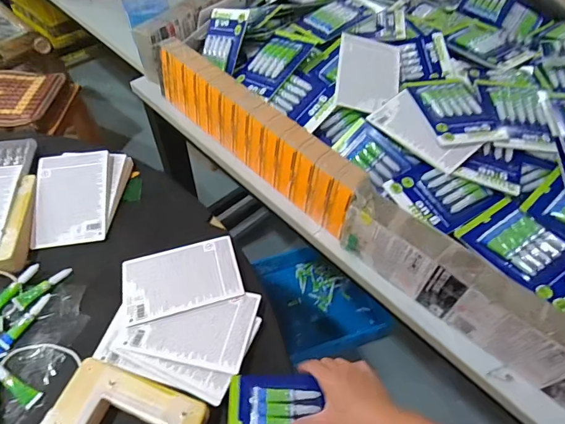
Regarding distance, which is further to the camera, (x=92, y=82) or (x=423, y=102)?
(x=92, y=82)

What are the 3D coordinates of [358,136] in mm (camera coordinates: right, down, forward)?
(128, -128, 669)

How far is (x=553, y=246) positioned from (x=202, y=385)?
1.639 ft

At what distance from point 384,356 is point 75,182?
1.052m

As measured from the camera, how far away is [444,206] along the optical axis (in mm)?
593

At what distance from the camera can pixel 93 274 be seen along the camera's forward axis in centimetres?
59.6

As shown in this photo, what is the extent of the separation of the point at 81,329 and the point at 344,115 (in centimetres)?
52.8

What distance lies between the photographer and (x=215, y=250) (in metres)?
0.622

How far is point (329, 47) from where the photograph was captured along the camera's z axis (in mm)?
760

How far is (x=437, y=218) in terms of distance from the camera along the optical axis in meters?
0.584

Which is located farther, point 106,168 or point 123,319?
point 106,168

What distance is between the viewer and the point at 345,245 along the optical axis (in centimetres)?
63.5

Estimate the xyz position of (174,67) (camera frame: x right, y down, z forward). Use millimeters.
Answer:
(-213, -284, 776)

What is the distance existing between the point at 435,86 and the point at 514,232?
29.2 centimetres

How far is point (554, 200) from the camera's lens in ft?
1.866

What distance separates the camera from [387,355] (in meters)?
1.280

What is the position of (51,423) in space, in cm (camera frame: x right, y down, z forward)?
(-26.0, 23.8, 44.5)

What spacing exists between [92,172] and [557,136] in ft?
2.500

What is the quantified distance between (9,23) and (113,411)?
1.453 metres

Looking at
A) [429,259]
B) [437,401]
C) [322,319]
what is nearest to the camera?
[429,259]

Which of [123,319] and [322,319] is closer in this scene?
[123,319]

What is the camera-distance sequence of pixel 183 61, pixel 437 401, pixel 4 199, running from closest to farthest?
pixel 4 199 → pixel 183 61 → pixel 437 401

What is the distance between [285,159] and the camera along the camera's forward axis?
25.39 inches
